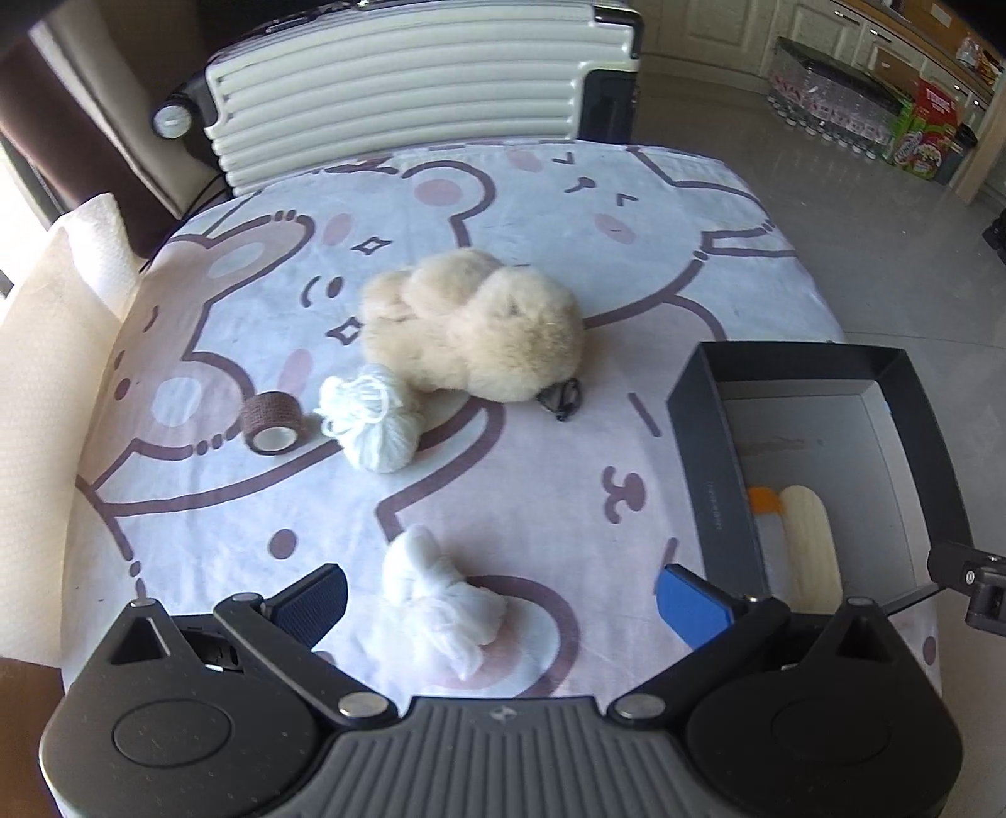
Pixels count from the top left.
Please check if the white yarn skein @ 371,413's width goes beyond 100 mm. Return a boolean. False
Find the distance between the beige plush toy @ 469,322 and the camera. Approximately 249 mm.
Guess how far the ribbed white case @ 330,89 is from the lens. Approximately 343 mm.
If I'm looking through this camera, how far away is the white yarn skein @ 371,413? Approximately 255 mm.
